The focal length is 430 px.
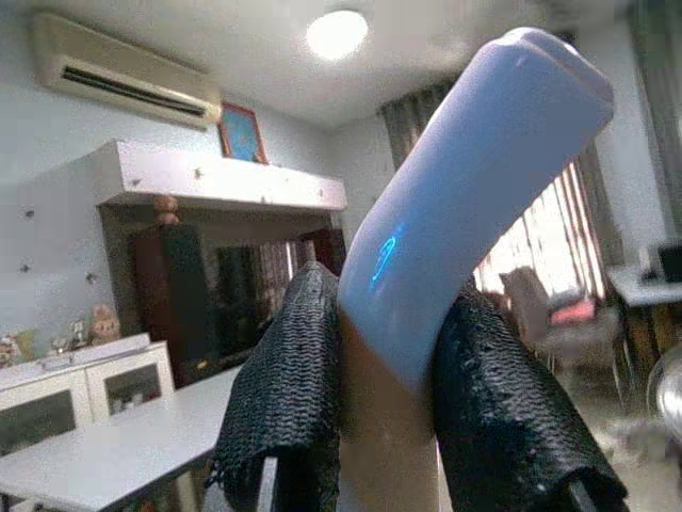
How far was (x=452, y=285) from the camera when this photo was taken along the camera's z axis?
0.244 feet

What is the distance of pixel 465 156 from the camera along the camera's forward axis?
0.237 feet

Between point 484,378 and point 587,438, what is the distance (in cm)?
1.6

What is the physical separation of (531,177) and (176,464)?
38.08 inches

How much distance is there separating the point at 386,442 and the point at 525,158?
5.7 cm

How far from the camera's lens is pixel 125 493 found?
793 mm

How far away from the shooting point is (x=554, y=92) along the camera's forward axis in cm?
6.8

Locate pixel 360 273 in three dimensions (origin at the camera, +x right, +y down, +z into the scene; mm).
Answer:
(4, 4, 79)

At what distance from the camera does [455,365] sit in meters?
0.069

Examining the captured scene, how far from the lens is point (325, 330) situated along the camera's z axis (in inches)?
2.85

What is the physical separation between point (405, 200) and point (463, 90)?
0.022m

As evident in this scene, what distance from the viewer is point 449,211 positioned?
0.073 m

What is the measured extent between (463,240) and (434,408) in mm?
29

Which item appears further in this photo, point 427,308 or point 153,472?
point 153,472

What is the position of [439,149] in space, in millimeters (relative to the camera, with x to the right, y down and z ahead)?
(17, -18, 75)

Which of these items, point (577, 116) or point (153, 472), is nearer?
point (577, 116)

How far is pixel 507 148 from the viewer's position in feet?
0.233

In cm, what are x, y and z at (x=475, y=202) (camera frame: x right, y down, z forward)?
(2.3, -0.8, 7.3)

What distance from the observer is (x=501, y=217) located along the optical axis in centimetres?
7.4

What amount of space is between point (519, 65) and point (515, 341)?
45 mm
